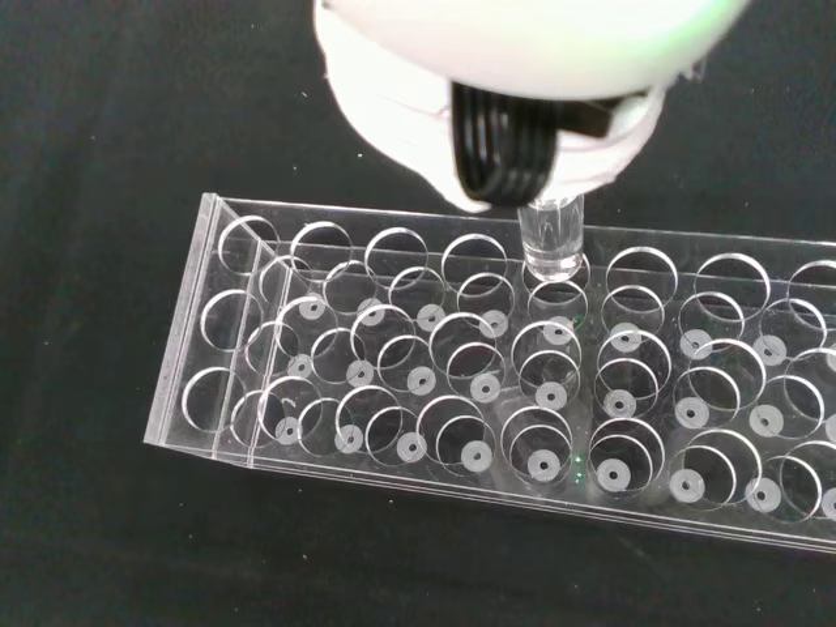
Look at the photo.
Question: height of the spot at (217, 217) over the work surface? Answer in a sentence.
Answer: The spot at (217, 217) is 68 mm above the work surface.

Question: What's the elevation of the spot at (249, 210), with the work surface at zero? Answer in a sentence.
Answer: Measured up from the work surface, the spot at (249, 210) is at 64 mm.

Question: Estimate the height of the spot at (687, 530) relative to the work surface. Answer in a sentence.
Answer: The spot at (687, 530) is 0 mm above the work surface.

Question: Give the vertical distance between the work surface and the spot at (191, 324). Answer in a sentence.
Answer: Relative to the work surface, the height of the spot at (191, 324) is 68 mm.

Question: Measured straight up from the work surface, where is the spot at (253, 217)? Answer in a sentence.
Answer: The spot at (253, 217) is 64 mm above the work surface.

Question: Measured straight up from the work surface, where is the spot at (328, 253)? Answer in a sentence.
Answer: Measured up from the work surface, the spot at (328, 253) is at 22 mm.

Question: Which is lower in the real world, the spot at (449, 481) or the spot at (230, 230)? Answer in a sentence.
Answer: Of the spot at (449, 481) and the spot at (230, 230), the spot at (449, 481) is lower.

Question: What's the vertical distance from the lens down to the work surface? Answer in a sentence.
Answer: The camera is 288 mm above the work surface.

